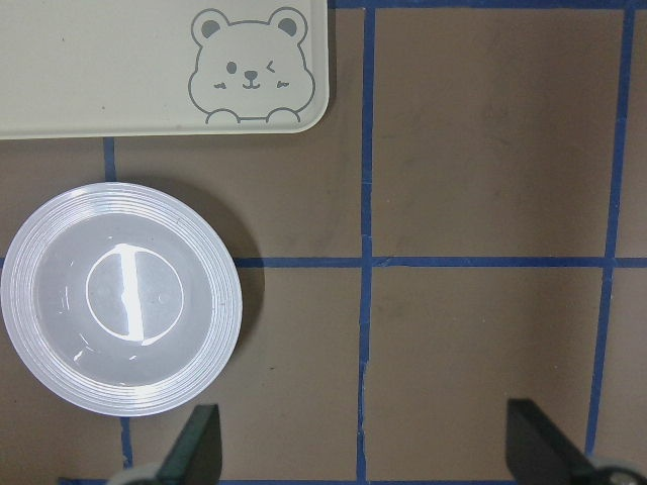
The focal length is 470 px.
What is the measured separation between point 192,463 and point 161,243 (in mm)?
351

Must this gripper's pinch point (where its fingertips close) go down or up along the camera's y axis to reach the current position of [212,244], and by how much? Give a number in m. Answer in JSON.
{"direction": "up", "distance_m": 0.056}

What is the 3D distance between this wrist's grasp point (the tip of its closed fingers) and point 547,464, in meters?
0.06

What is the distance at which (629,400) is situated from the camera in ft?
1.59

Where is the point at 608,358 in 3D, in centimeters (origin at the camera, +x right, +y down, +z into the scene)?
(28.7, 11.8, 47.6)

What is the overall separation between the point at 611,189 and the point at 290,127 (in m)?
0.31

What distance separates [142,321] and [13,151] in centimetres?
20.2

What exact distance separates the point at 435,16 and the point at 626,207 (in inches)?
10.13

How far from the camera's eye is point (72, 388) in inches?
17.71

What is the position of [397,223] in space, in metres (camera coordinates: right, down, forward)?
(0.070, -0.018, 0.454)

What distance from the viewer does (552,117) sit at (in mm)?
438

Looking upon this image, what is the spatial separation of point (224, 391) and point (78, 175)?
0.26m

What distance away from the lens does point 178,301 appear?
459mm

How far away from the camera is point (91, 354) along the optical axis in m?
0.46

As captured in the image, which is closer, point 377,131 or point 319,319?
point 377,131

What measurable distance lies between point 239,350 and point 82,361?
0.15m

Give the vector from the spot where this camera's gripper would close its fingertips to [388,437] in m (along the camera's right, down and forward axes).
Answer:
(0.054, 0.145, 0.330)

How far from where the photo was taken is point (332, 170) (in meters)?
0.45

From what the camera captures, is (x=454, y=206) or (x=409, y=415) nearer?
(x=454, y=206)

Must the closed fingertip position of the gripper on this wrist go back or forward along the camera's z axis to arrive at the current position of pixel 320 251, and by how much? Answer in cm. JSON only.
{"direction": "forward", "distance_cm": 29.9}

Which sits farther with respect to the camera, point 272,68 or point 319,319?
point 319,319

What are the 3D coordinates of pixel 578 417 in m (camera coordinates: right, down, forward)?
(0.263, 0.182, 0.487)

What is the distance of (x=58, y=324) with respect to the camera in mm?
449

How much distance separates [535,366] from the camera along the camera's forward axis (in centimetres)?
47.8

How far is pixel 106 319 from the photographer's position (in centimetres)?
46.1
